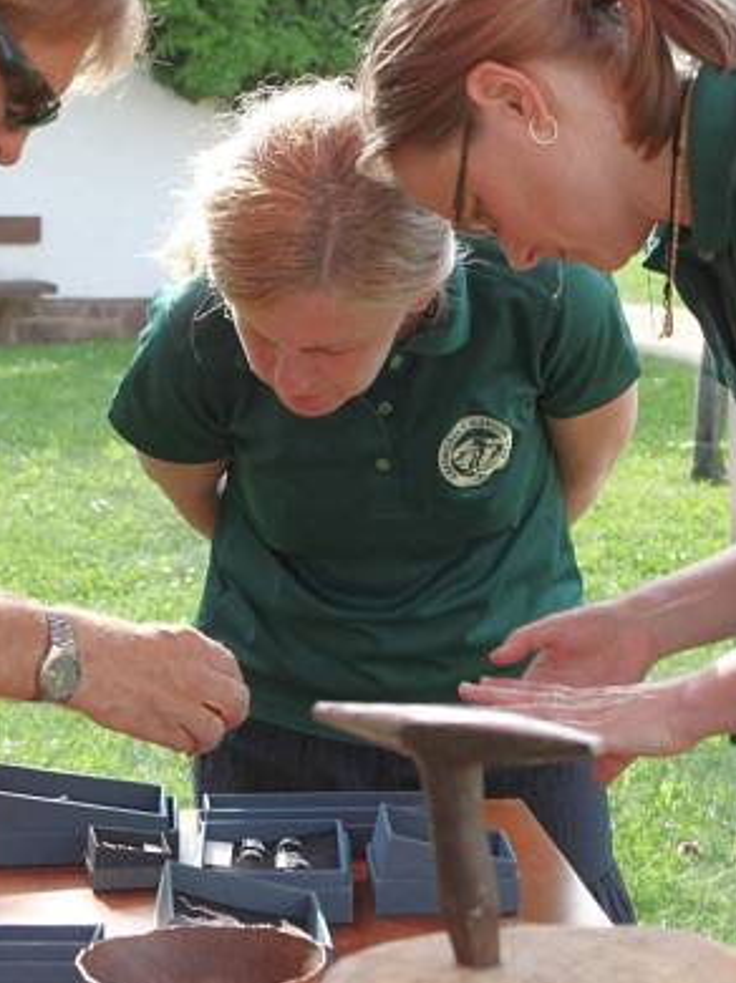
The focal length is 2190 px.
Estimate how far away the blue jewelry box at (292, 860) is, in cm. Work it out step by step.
Edges: (201, 861), (355, 861)
Real size ~ 13.7 cm
Size in the image = 355 - 201 = 154 px
Depth = focal length * real size / size in the image = 2190 * 13.7 / 154 = 194.8 cm
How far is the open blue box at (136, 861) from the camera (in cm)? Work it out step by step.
Edges: (85, 856), (176, 856)
Real size ~ 8.0 cm
Size in the image = 176 - 85 = 91 px
Depth = focal length * real size / size in the image = 2190 * 8.0 / 91 = 192.5 cm
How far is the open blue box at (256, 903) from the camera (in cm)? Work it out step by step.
Edges: (157, 894), (330, 927)
Real size ~ 13.9 cm
Size in the image = sqrt((330 - 157)**2 + (927 - 894)**2) = 176 px
Depth = focal length * real size / size in the image = 2190 * 13.9 / 176 = 173.0 cm
